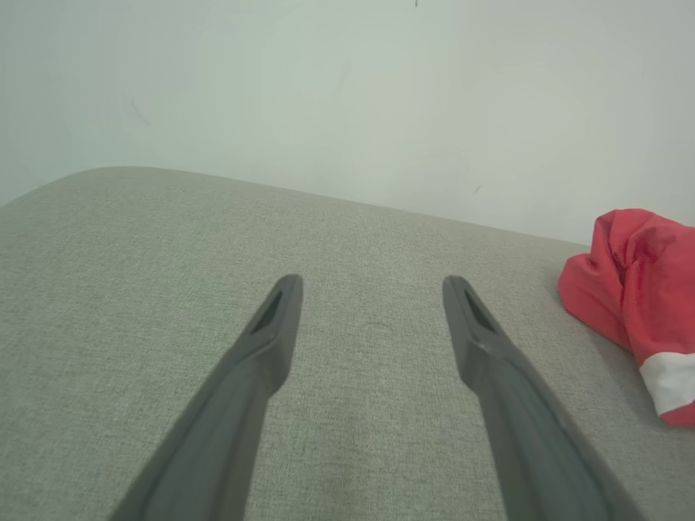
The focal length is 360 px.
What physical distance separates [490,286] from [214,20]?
1.740 feet

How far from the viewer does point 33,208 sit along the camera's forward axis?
32.7 cm

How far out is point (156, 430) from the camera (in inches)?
6.68

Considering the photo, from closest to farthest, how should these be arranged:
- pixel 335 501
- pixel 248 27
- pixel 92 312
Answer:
pixel 335 501 → pixel 92 312 → pixel 248 27

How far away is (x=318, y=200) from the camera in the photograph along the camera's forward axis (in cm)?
43.9

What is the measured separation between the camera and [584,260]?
0.295m

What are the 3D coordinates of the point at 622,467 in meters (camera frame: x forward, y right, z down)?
(0.184, 0.159, 0.120)

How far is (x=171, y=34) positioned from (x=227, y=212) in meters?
0.357

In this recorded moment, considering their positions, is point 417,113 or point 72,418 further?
point 417,113

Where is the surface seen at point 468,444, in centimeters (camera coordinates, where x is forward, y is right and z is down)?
(18.4, 6.7, 10.1)

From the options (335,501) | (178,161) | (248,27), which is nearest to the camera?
(335,501)

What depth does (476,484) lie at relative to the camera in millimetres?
169

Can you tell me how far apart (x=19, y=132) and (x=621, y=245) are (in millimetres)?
863

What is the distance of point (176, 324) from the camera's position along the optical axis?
22.3 cm

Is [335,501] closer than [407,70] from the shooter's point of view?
Yes

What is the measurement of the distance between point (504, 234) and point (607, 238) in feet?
0.494

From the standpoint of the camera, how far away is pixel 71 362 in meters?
0.193

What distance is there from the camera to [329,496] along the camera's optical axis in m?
0.157

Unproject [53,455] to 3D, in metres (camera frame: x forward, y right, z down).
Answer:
(0.155, -0.135, 0.089)

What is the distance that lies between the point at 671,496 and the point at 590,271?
0.166 metres

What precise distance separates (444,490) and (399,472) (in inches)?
0.92

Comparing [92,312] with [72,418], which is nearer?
[72,418]

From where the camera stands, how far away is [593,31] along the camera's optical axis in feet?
1.652
